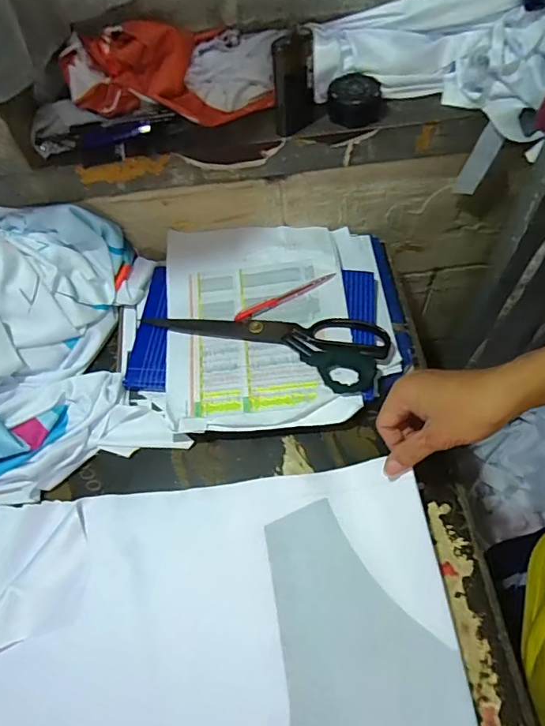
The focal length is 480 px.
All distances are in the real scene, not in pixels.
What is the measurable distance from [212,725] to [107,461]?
272 millimetres

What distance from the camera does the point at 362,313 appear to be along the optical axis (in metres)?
0.581

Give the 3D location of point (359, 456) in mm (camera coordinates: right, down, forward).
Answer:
(95, 101, 516)

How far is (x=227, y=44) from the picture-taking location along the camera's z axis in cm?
51.3

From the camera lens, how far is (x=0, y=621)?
1.481 ft

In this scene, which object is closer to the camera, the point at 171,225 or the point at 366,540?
the point at 366,540

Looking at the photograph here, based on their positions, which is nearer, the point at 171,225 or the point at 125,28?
the point at 125,28

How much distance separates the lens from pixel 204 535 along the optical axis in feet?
1.569

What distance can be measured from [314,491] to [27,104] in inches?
20.17

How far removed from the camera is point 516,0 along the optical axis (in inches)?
18.93

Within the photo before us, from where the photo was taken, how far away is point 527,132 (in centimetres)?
53.3

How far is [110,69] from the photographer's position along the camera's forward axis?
19.89 inches

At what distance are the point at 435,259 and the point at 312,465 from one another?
39.9 centimetres

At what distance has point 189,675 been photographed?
1.408ft

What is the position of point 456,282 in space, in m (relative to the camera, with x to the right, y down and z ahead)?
(0.296, -0.129, 0.772)

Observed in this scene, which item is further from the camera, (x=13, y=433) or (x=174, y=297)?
(x=174, y=297)

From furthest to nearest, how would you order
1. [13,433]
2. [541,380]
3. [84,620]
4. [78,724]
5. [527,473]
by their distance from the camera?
[527,473] > [13,433] > [84,620] > [78,724] > [541,380]

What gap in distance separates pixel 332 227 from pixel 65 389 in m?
0.395

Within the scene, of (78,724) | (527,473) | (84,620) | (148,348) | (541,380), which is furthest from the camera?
(527,473)

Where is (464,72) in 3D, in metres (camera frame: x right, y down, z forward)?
(0.204, -0.310, 0.513)

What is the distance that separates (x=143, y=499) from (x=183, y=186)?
1.175 feet

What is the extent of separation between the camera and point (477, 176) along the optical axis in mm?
592

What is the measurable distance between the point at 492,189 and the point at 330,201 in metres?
0.212
